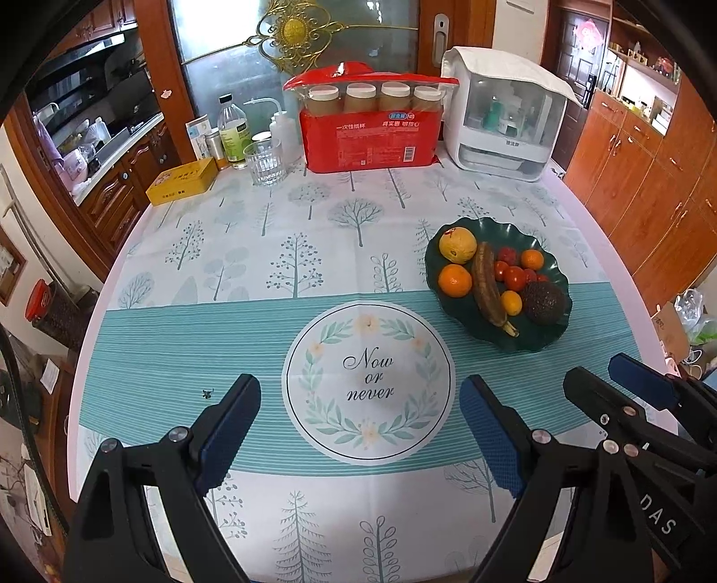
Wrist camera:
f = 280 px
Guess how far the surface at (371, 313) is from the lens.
I'd say 36 centimetres.

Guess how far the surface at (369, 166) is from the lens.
I'd say 54 centimetres.

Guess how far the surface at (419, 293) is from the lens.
I'd say 37 centimetres.

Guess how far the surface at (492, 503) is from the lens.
I'd say 22 centimetres.

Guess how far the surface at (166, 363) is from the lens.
I'd say 32 centimetres.

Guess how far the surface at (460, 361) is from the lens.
I'd say 32 centimetres.

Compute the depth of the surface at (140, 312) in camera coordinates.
Maybe 36 centimetres.

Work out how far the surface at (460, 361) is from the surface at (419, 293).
Around 11 centimetres.

